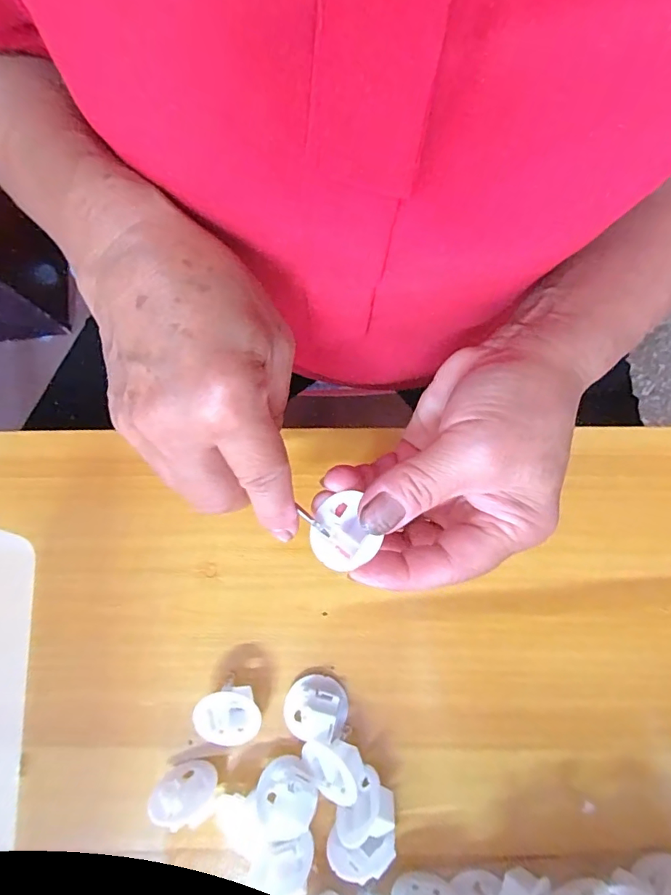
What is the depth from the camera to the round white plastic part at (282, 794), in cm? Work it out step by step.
Edge pixels: (285, 755), (285, 841)
Physical span across the line of sight ≈ 4.2 cm
Span in the image = 841 - 755 = 86 px
Focal length ≈ 480 px
Distance = focal length · physical span / span in the image = 480 · 4.2 / 86 = 23.4 cm
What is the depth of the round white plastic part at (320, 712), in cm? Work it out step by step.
Edge pixels: (315, 673), (315, 740)
Physical span across the line of sight ≈ 3.5 cm
Span in the image = 740 - 673 = 67 px
Distance = focal length · physical span / span in the image = 480 · 3.5 / 67 = 25.1 cm
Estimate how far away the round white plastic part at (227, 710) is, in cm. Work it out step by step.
Edge pixels: (192, 714), (261, 714)
Physical span across the line of sight ≈ 3.6 cm
Span in the image = 261 - 192 = 69 px
Distance = focal length · physical span / span in the image = 480 · 3.6 / 69 = 25.0 cm
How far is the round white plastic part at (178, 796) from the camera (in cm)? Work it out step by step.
Edge pixels: (181, 764), (180, 829)
Physical span across the line of sight ≈ 3.3 cm
Span in the image = √((181 - 180)² + (829 - 764)²) = 65 px
Distance = focal length · physical span / span in the image = 480 · 3.3 / 65 = 24.4 cm
